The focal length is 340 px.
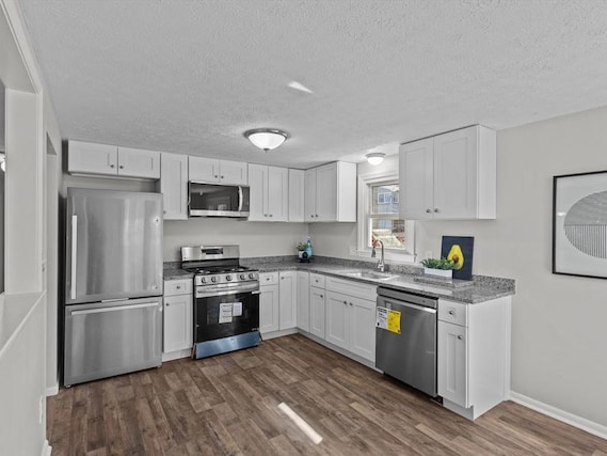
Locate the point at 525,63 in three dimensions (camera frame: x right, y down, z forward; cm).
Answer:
(116, -86, 184)

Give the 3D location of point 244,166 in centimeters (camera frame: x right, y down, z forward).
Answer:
(-76, -79, 436)

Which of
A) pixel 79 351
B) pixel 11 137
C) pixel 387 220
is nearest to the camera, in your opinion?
pixel 11 137

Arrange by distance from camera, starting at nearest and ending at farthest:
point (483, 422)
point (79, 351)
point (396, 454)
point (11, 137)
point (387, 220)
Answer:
point (11, 137) < point (396, 454) < point (483, 422) < point (79, 351) < point (387, 220)

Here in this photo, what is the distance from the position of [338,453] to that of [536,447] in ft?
4.23

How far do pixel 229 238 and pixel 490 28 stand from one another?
12.3 ft

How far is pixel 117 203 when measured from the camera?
10.4 ft

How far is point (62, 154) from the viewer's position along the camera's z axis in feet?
11.2

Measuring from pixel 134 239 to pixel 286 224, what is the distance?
236 centimetres

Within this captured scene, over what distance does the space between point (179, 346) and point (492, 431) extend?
2875 millimetres

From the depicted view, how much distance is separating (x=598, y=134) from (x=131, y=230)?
3.87 meters

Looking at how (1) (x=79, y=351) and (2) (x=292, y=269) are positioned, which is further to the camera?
(2) (x=292, y=269)

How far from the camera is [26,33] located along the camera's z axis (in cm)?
145

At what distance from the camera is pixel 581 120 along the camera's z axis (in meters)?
2.57

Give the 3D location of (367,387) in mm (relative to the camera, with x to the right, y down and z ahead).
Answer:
(562, 1405, 3046)

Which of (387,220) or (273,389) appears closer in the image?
(273,389)

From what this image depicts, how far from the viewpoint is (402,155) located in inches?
137

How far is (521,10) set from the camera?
4.57 feet

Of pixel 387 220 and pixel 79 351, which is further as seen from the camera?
pixel 387 220

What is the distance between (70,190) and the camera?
9.77ft

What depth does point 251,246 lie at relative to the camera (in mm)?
4835

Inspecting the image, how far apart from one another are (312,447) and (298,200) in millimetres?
3217

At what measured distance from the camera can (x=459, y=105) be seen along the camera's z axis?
243 cm
